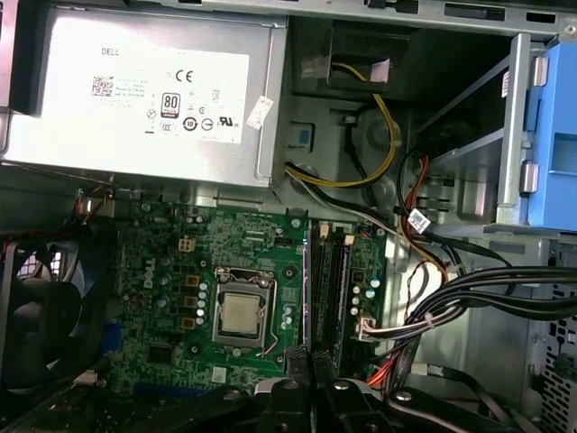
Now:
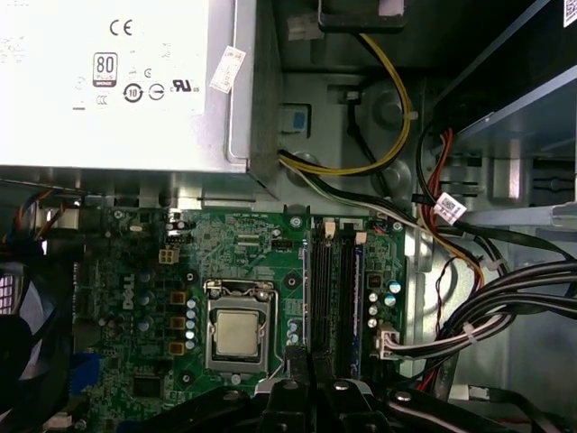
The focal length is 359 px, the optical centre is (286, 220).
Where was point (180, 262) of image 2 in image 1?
[196, 250]
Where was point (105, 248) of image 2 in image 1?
[132, 235]
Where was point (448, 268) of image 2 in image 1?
[420, 269]
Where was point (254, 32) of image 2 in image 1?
[280, 87]
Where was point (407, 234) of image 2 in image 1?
[388, 240]
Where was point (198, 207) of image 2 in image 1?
[214, 204]
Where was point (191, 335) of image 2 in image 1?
[201, 312]
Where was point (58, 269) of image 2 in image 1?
[101, 249]
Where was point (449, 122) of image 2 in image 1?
[426, 150]
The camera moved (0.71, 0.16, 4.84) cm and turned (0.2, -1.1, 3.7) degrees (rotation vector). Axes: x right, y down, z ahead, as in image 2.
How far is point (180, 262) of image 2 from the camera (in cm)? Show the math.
Same point in image 1: (196, 250)
Lens distortion: small
With the camera's turn undone = (196, 250) rotated by (-0.2, 1.1, -3.7) degrees = (205, 257)
Disparity in x = 205 - 180 = 25 px
Pixels from centre = 205 - 286 = -81 px
Depth = (focal length · move right - pixels from centre · move ahead) / disparity = (359 · 0.71 - (-81) · 4.84) / 25 = (254.89 - (-392.04)) / 25 = 646.93 / 25 = 25.9 cm
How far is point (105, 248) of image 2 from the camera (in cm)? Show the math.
Same point in image 1: (132, 235)
Lens distortion: small
With the camera's turn undone = (132, 235) rotated by (-0.2, 1.1, -3.7) degrees = (141, 246)
Disparity in x = 141 - 105 = 36 px
Pixels from centre = 141 - 286 = -145 px
Depth = (focal length · move right - pixels from centre · move ahead) / disparity = (359 · 0.71 - (-145) · 4.84) / 36 = (254.89 - (-701.8)) / 36 = 956.69 / 36 = 26.6 cm
